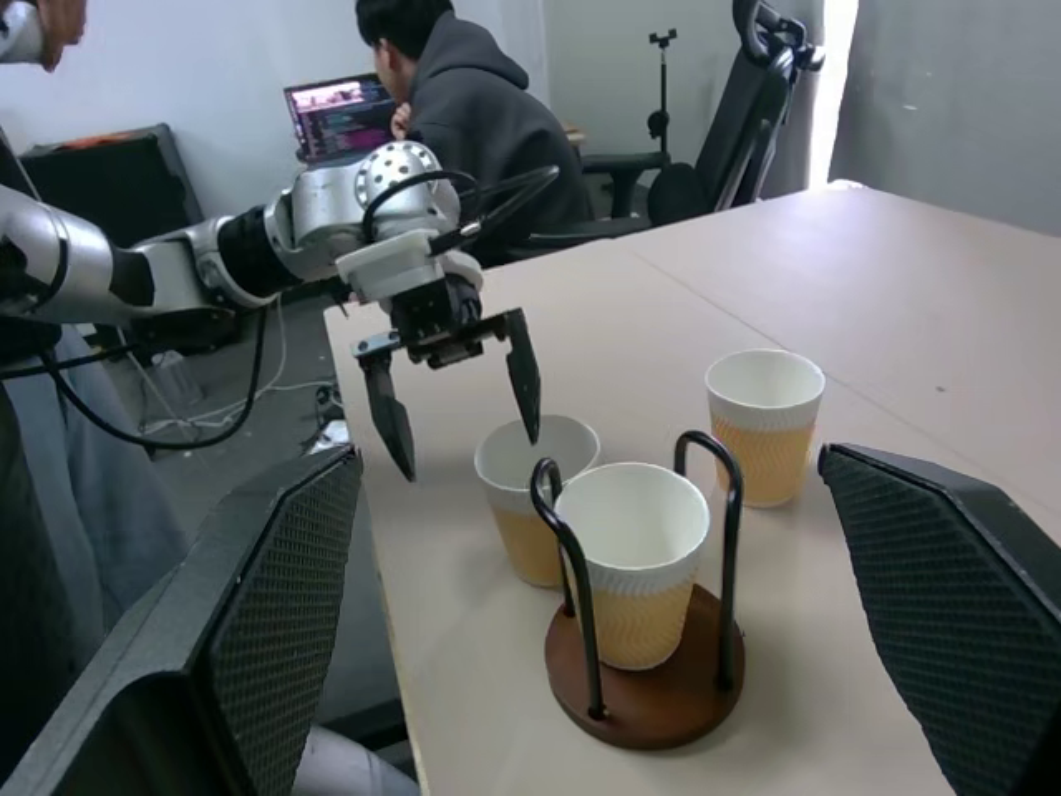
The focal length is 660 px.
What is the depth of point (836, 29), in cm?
119.5
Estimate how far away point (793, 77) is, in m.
1.127
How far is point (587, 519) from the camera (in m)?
0.331
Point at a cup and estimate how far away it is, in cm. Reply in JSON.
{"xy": [765, 393], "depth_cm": 43.3}
